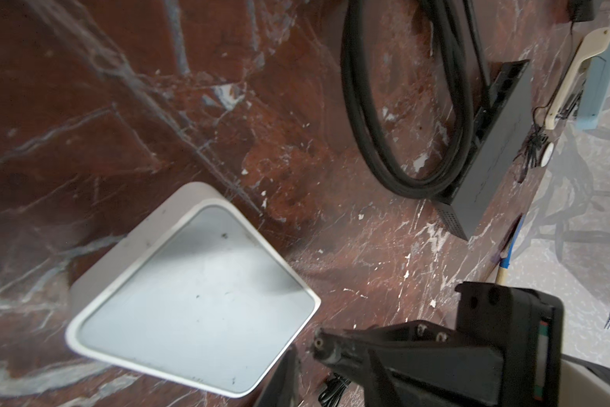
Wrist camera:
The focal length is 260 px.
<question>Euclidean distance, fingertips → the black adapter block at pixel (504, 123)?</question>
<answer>approximately 28.9cm</answer>
